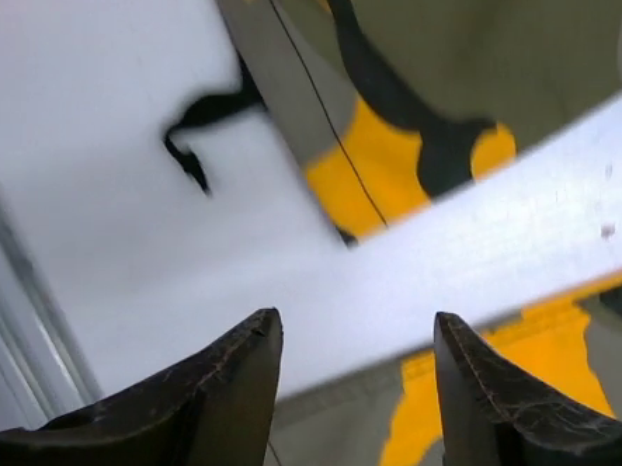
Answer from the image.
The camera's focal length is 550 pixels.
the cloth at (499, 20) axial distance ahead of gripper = 14.1 centimeters.
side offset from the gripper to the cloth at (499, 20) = Right 5.6 centimeters.
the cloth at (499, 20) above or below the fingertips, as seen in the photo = Above.
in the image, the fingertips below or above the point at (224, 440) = Above.
